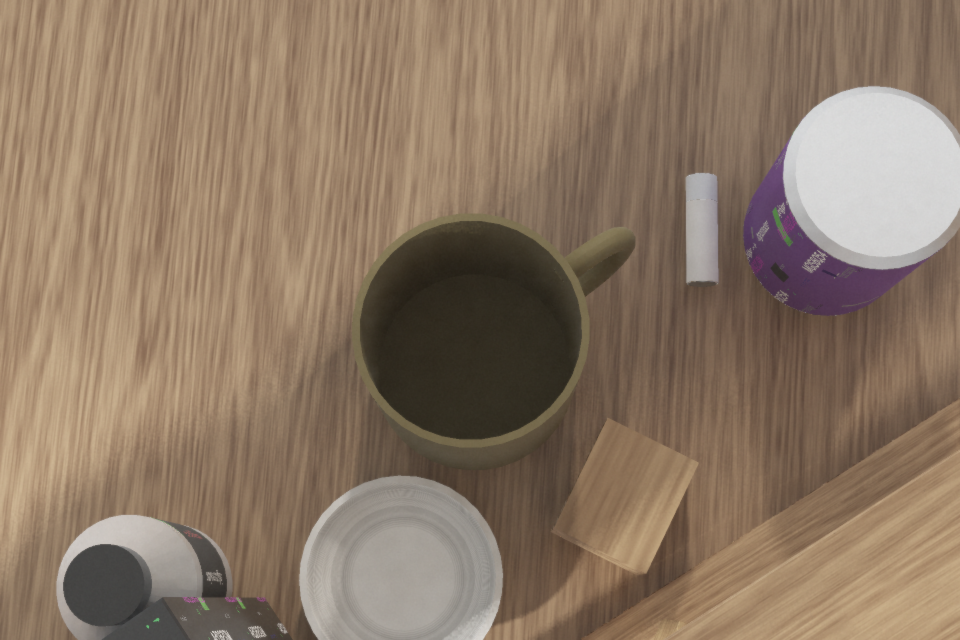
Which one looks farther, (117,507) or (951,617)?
(117,507)

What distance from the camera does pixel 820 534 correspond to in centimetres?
68.4

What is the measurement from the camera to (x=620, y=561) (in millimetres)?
654

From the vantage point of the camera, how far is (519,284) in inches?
27.85

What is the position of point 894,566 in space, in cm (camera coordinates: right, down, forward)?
(11.5, 6.8, 43.3)

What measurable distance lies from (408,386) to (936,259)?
0.813 feet

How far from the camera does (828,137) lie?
0.611m

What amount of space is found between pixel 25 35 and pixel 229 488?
23.6 centimetres

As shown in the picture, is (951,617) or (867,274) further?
(867,274)

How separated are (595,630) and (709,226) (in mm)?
186

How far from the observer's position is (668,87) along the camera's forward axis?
73.0cm

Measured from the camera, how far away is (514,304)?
0.709 m

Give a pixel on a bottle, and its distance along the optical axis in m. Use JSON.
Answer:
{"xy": [135, 572], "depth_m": 0.575}

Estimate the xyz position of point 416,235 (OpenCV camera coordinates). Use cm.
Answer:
(-2.5, -3.3, 61.0)

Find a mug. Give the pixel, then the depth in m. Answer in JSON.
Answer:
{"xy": [478, 334], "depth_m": 0.706}

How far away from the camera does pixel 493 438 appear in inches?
23.42

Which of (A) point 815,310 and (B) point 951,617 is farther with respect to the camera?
(A) point 815,310

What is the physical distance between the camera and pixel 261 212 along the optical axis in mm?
722

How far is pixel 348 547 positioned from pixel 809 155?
10.26 inches
